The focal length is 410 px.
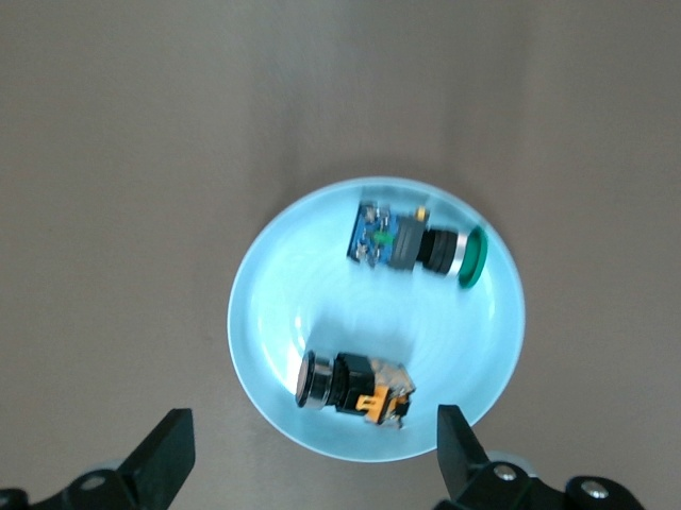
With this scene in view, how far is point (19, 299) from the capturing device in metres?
0.267

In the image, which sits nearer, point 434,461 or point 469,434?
point 469,434

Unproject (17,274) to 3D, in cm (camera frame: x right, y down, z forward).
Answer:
(-21.1, 1.0, 26.4)

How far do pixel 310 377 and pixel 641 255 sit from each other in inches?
9.03

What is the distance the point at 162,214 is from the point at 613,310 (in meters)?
0.304

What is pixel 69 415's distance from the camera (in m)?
0.283

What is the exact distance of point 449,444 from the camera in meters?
0.131

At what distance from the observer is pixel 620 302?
0.275m

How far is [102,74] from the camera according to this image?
0.796 ft

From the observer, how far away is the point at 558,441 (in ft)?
0.965

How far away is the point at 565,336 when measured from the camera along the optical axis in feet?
0.916

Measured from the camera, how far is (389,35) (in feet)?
0.794

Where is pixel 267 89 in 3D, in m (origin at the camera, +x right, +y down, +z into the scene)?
(-0.046, -0.102, 0.246)

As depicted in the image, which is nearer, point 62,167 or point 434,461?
point 62,167

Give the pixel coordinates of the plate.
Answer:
(309, 308)

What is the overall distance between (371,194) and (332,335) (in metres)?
0.096

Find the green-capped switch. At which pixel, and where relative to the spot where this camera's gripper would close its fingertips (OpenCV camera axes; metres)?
(417, 244), offset (0.052, -0.071, 0.071)

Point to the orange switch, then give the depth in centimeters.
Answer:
[354,387], 24.3 centimeters

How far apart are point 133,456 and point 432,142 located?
0.220 m

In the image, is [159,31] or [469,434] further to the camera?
[159,31]
